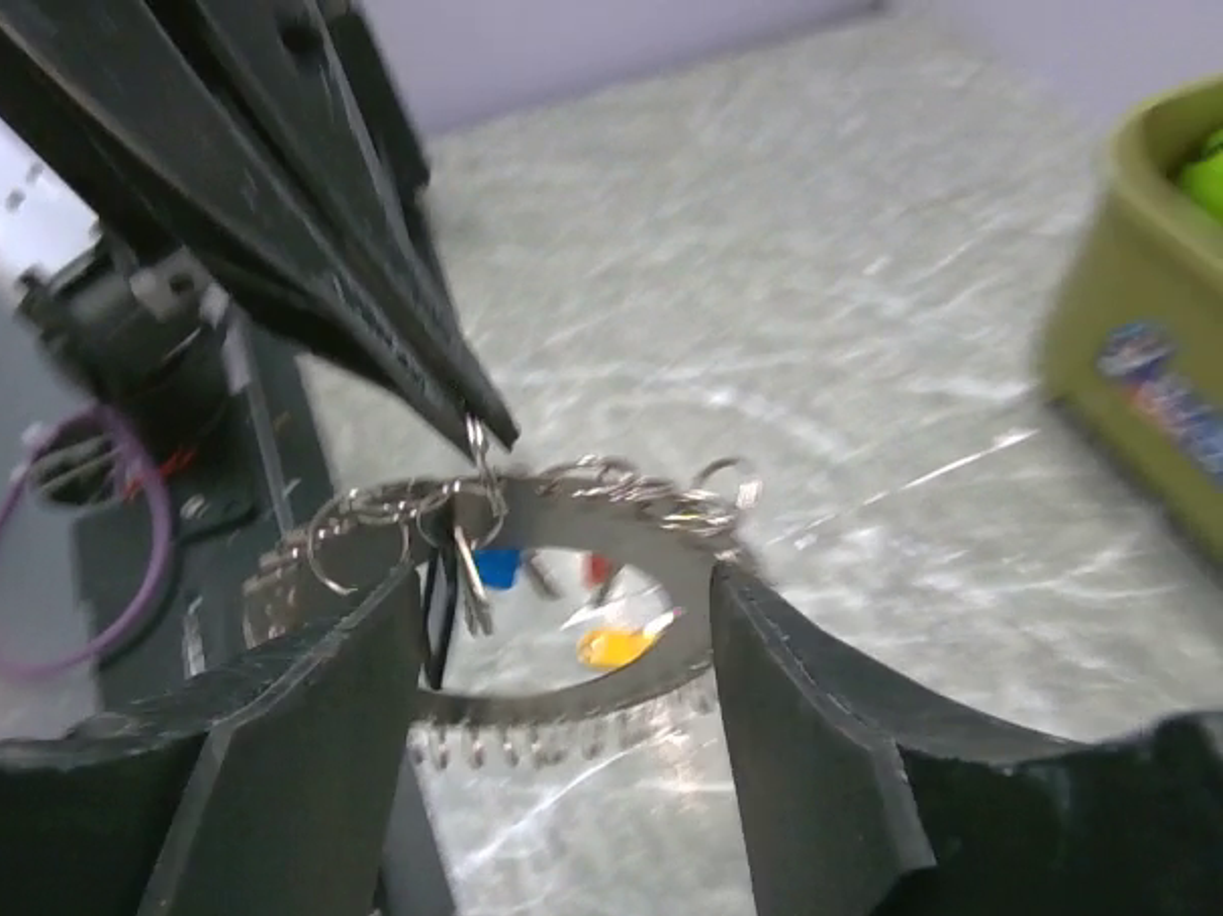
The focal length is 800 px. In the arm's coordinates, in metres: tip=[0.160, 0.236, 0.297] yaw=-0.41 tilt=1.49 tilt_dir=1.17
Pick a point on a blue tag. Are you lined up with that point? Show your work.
Blue tag: at (498, 565)
Spot straight below the gripper: (621, 863)
Error right in the image ≈ -0.016 m
Error up in the image ≈ 0.014 m
Image right, in the arm's axes = (cos(yaw), sin(yaw)) = (cos(-0.41), sin(-0.41)) = (0.917, -0.399)
Image up, in the arm's axes = (-sin(yaw), cos(yaw)) = (0.399, 0.917)
Move = error right × image right + error up × image up = -0.016 × (0.917, -0.399) + 0.014 × (0.399, 0.917) = (-0.009, 0.019) m
Goal = tip + move = (0.160, 0.236) + (-0.009, 0.019) = (0.151, 0.255) m
Length of the move = √((-0.009)² + 0.019²) = 0.021 m
Lined up (within 0.02 m)? 0.021 ≥ 0.02, so no
